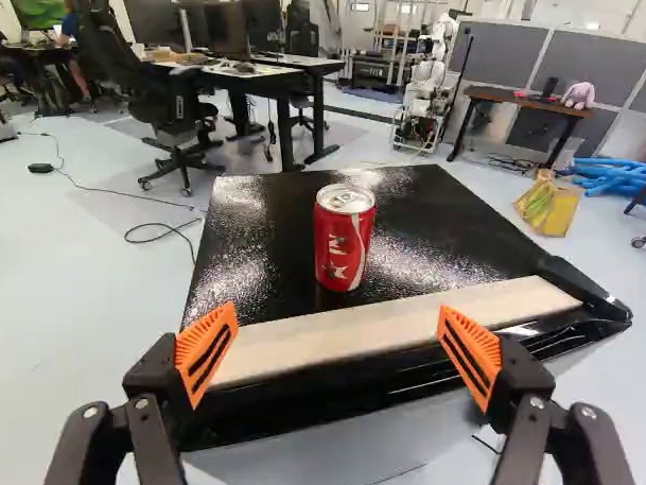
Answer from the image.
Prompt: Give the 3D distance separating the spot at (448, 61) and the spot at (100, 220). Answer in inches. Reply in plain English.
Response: The straight-line distance between the spot at (448, 61) and the spot at (100, 220) is 132.8 inches.

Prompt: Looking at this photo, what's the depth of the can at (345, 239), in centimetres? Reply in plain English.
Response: The range from the camera to the can at (345, 239) is 24.0 centimetres.

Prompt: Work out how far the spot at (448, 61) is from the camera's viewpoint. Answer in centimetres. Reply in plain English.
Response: The distance from the camera to the spot at (448, 61) is 263.4 centimetres.

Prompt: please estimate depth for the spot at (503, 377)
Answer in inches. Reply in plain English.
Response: The estimated depth of the spot at (503, 377) from the camera is 4.2 inches.

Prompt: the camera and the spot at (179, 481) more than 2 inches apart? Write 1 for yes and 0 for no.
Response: 1

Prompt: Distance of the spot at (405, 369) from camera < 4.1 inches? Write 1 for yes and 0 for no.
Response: 0

